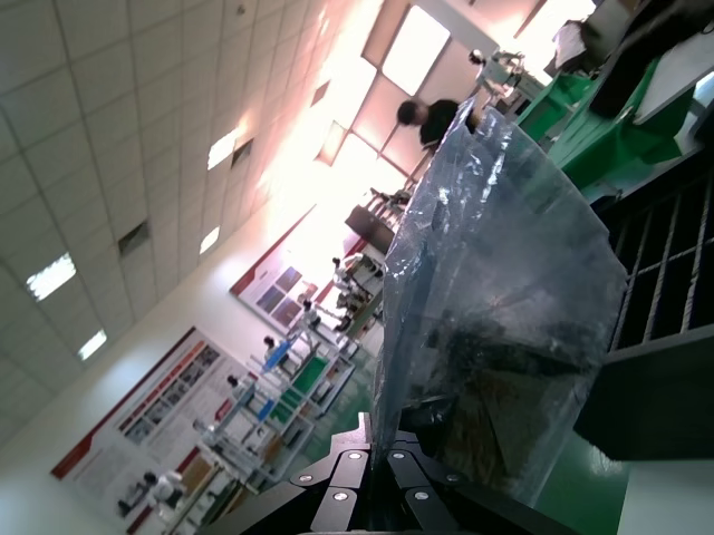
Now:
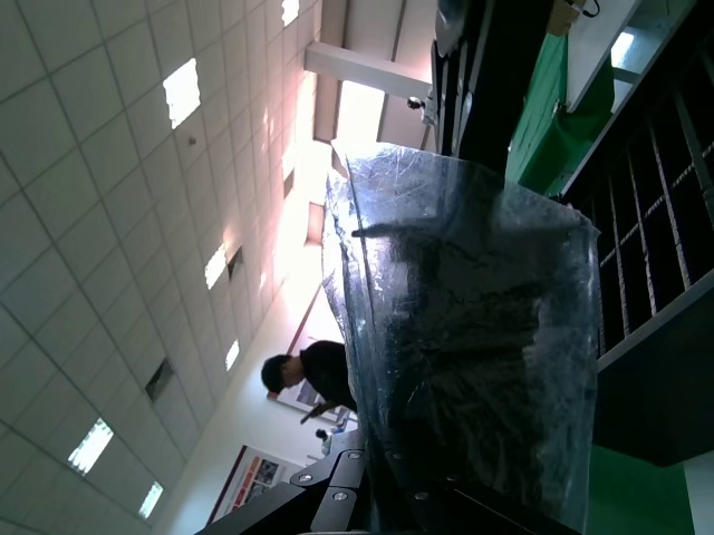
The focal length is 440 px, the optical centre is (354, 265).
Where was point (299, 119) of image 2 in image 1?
[354, 30]
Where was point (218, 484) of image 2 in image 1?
[158, 352]
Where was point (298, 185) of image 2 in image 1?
[328, 98]
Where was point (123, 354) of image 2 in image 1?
[106, 201]
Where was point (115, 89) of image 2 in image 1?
out of view
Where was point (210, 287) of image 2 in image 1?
[210, 167]
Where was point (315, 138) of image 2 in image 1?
[362, 55]
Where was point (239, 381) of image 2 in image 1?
[207, 267]
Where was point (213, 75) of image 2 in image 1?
out of view
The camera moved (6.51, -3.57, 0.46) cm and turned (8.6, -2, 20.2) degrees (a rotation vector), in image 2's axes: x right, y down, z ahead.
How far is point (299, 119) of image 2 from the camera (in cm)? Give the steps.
Same point in image 1: (354, 30)
Lens distortion: small
Without the rotation = (354, 30) rotated by (-8.6, 2, -20.2) degrees = (304, 119)
Parallax in x = 304 - 299 = 5 px, too small to triangulate
Depth ≈ 768.0 cm
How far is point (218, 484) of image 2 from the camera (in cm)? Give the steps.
Same point in image 1: (158, 352)
Lens distortion: small
Without the rotation = (158, 352) rotated by (-8.6, 2, -20.2) degrees = (221, 484)
Parallax in x = 221 - 218 = 3 px, too small to triangulate
Depth ≈ 732.3 cm
